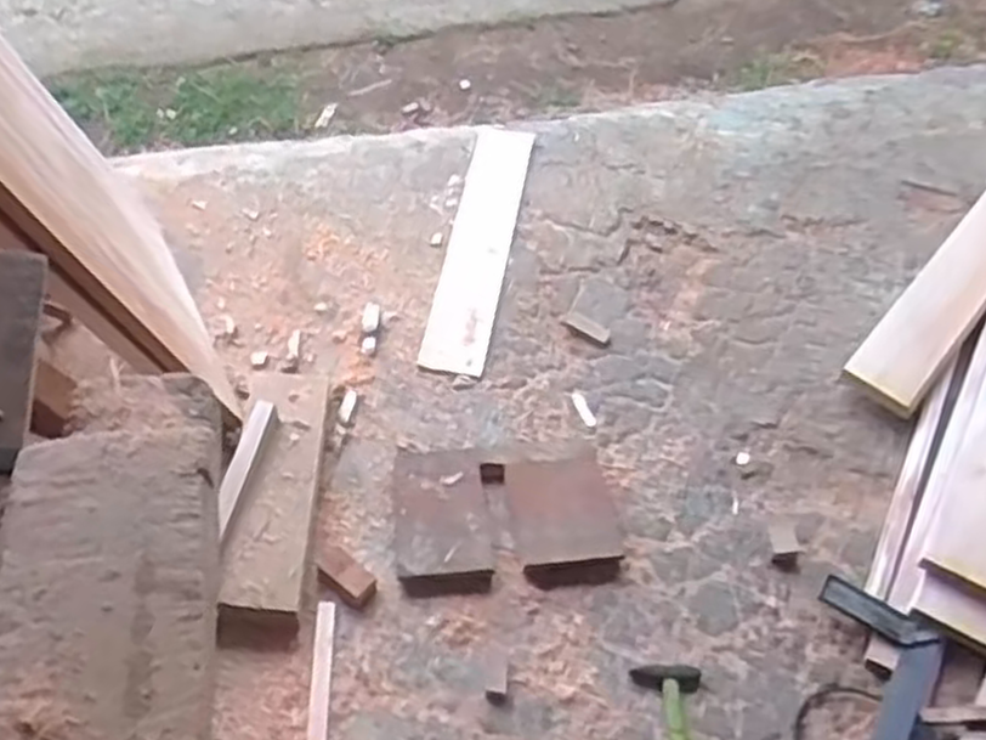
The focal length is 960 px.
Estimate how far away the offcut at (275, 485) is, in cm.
141.0
